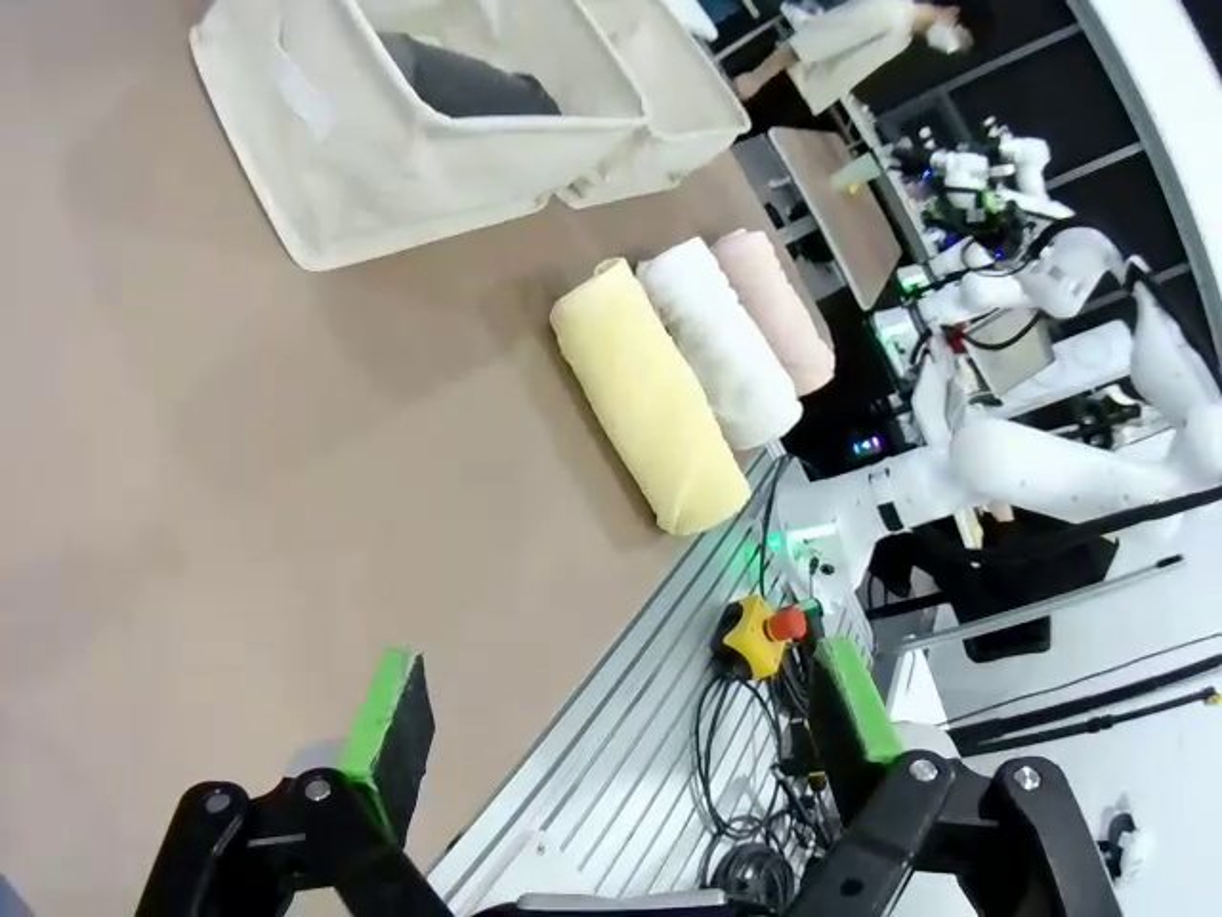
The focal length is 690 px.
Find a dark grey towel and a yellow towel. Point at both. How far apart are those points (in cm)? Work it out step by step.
Dark grey towel: pixel (455, 85), depth: about 42.2 cm
Yellow towel: pixel (646, 396), depth: about 51.3 cm
Gap in the image plane: about 25.1 cm
Depth gap = 51.3 - 42.2 = 9.1 cm
Total distance = sqrt(gap in the image plane^2 + depth gap^2) = sqrt(25.1^2 + 9.1^2) = 26.7 cm
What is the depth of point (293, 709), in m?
0.297
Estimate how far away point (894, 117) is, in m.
3.697
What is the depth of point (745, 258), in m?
0.784
